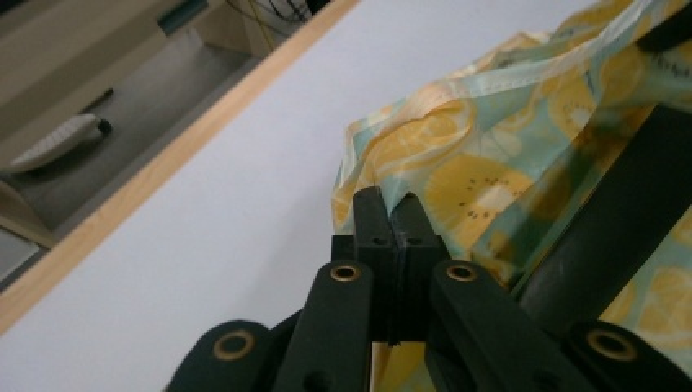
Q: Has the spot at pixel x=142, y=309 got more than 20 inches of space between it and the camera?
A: Nope
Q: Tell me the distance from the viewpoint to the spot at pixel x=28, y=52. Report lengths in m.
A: 1.035 metres
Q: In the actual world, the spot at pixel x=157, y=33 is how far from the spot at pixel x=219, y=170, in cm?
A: 117.2 centimetres
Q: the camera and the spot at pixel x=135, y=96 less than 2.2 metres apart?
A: Yep
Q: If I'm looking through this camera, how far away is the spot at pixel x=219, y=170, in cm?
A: 36.3 centimetres
